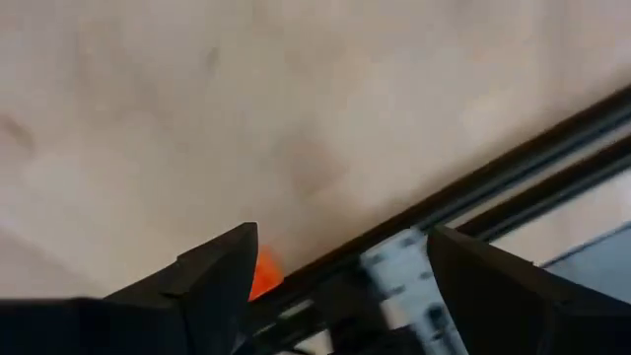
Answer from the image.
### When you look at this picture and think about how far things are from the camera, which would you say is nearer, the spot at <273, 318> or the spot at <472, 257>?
spot at <472, 257>

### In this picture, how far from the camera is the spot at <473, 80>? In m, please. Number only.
0.243

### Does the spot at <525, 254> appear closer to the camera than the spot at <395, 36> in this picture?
no

